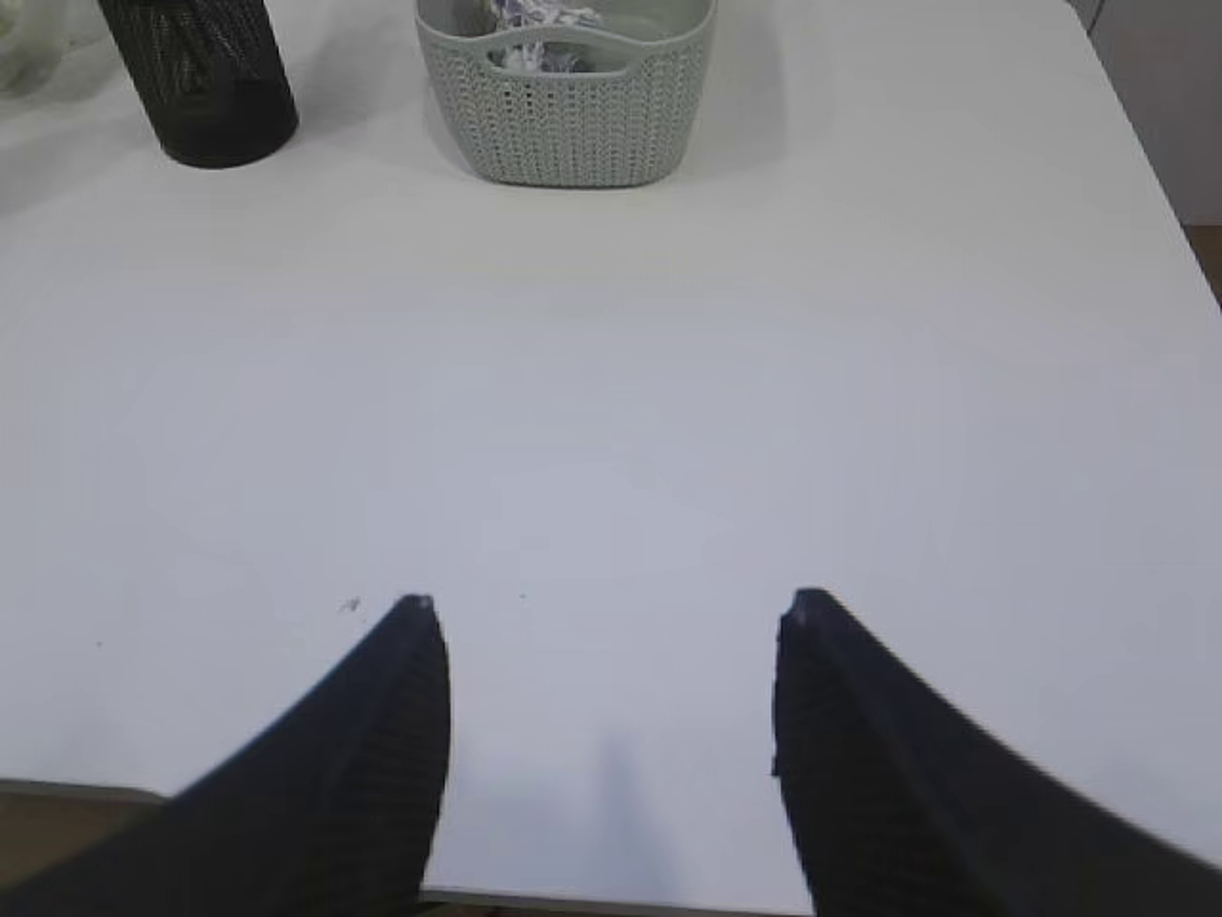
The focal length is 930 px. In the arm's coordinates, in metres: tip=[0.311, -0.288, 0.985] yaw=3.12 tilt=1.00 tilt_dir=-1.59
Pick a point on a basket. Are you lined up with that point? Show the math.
Basket: pixel (568, 86)
Going straight down, the gripper lands at: (599, 867)
Offset right in the picture: about -0.012 m
Offset up in the picture: about 0.339 m
Picture right, in the arm's axes = (cos(yaw), sin(yaw)) = (cos(3.12), sin(3.12)) = (-1.000, 0.022)
Picture up, in the arm's axes = (-sin(yaw), cos(yaw)) = (-0.022, -1.000)
Move = offset right * picture right + offset up * picture up = -0.012 * (-1.000, 0.022) + 0.339 * (-0.022, -1.000) = (0.005, -0.339) m
Goal = tip + move = (0.311, -0.288) + (0.005, -0.339) = (0.316, -0.627) m
Distance to move = sqrt(0.005^2 + (-0.339)^2) = 0.339 m
Lined up (within 0.02 m)? 0.339 >= 0.02, so no
